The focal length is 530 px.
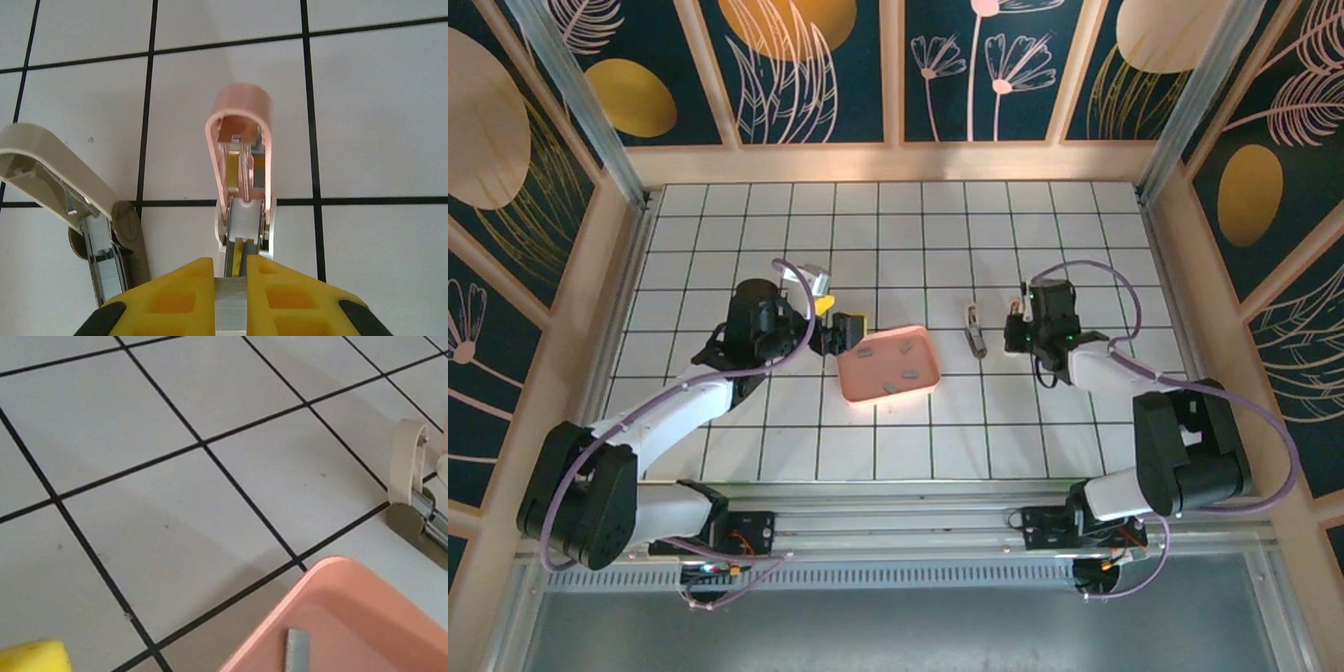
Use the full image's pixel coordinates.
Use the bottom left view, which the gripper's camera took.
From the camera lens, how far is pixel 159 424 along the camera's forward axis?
0.353 m

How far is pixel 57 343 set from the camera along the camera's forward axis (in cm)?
37.4

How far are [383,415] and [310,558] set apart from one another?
0.538ft

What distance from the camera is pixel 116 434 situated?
340 millimetres

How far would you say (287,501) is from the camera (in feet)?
1.123

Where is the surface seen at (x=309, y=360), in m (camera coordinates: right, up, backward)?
(0.072, 0.121, -0.436)

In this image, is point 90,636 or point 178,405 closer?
point 90,636

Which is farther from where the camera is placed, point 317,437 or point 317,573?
point 317,437

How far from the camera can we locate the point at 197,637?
0.276 meters

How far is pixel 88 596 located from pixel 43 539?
0.040 meters

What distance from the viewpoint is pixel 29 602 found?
267 millimetres

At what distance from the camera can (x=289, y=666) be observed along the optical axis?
0.272 m

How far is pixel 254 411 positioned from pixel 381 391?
0.129 m

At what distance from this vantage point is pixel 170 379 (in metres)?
0.381

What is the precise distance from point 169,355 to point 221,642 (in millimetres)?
221

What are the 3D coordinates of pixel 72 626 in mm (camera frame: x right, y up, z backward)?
(-71, -58, -265)

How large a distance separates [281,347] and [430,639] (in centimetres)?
27.1

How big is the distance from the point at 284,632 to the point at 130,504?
0.113 metres

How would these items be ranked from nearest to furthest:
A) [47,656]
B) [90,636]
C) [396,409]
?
[47,656], [90,636], [396,409]

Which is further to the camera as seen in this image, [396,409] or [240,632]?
[396,409]

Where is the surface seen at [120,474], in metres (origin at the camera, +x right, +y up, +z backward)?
(-0.060, 0.018, -0.323)

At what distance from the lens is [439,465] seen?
15.25 inches

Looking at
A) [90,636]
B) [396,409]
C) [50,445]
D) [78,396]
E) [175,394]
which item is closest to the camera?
[90,636]
